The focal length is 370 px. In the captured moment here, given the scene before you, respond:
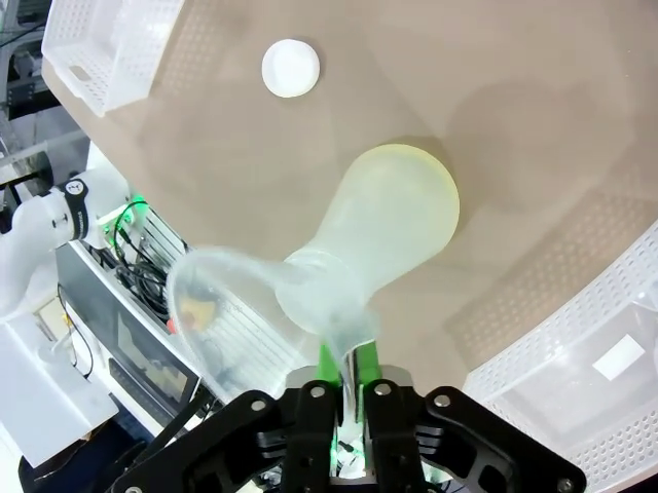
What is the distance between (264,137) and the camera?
0.352 meters

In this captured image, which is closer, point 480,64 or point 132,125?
point 480,64

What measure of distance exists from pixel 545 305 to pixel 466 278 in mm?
80

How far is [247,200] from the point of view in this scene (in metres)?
0.394

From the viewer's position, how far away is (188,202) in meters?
0.436

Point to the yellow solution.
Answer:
(411, 200)

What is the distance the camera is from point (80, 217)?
1.944 feet

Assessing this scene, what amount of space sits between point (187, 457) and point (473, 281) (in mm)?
294

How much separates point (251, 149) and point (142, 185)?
20.6cm

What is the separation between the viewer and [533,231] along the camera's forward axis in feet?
0.916

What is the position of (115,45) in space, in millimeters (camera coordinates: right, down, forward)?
(-291, -277, 391)

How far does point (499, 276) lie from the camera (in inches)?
12.12

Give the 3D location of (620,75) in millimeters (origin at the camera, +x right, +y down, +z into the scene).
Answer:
(216, -131, 196)

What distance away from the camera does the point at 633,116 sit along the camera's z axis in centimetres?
20.3

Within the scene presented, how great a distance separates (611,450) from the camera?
0.288 m

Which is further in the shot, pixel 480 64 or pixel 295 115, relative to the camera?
pixel 295 115

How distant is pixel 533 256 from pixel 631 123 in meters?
0.142

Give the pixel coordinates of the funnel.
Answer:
(221, 298)

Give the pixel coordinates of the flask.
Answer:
[380,236]

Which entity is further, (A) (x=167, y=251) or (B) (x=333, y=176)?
(A) (x=167, y=251)
